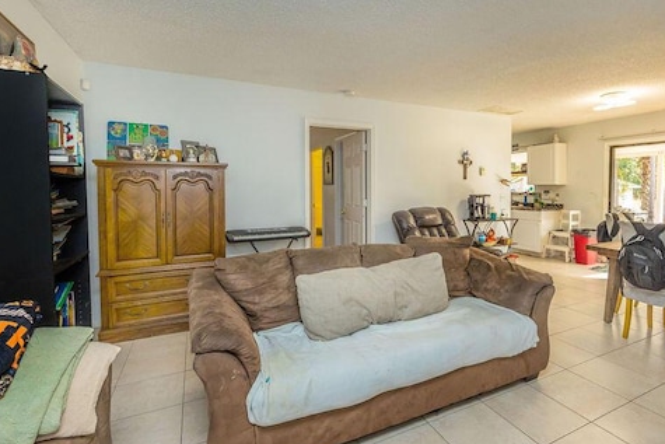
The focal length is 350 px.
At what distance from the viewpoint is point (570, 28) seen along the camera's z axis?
2268mm

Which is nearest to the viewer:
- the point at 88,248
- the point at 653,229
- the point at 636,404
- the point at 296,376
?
the point at 296,376

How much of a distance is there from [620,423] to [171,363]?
9.51ft

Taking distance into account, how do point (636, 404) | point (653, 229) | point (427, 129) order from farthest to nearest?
point (427, 129)
point (653, 229)
point (636, 404)

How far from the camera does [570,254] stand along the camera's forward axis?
5675mm

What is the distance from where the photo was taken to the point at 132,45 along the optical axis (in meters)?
2.84

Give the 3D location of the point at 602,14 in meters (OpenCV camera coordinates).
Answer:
(1.77, -1.36, 2.06)

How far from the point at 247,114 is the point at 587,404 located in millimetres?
3731

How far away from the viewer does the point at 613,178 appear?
5.41 meters

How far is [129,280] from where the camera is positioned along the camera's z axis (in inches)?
123

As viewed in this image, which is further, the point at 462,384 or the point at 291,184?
the point at 291,184

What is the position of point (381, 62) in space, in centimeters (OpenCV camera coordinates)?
(45, -145, 305)

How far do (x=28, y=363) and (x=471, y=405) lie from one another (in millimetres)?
2093

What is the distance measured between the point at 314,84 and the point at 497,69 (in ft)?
6.18

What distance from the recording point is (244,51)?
2872mm

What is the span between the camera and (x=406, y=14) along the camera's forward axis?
85.8 inches

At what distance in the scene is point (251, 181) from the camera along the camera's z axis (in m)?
3.86

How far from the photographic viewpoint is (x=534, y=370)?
7.35 feet

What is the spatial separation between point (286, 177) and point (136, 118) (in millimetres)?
1512

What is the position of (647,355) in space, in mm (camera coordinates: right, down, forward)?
(2424, 1013, 2563)

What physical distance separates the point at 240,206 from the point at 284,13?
211 centimetres

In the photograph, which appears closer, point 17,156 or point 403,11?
point 17,156

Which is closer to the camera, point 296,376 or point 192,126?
point 296,376
